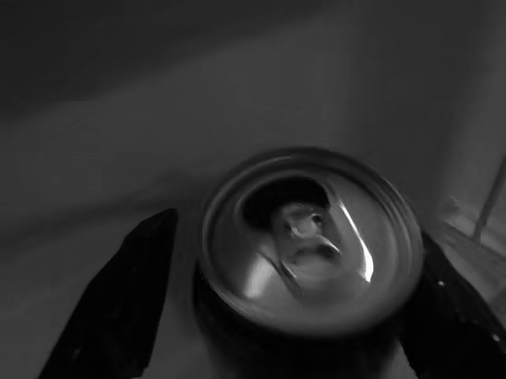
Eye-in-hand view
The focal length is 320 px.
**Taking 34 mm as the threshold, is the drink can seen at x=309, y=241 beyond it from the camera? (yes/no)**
Yes.

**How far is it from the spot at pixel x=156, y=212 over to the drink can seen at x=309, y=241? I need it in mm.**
47 mm.

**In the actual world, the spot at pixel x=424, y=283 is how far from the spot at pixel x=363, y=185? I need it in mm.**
25 mm.

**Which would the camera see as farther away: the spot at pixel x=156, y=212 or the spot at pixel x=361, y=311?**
The spot at pixel x=156, y=212.

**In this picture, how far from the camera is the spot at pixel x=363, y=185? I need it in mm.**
77 mm.

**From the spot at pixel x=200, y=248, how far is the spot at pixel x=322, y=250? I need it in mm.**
28 mm.

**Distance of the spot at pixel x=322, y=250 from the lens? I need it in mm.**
68 mm.

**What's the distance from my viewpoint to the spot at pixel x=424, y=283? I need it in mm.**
66 mm.

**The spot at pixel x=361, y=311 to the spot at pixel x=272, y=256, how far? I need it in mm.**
21 mm.

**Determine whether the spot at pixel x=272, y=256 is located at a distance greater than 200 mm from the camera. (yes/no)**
No.

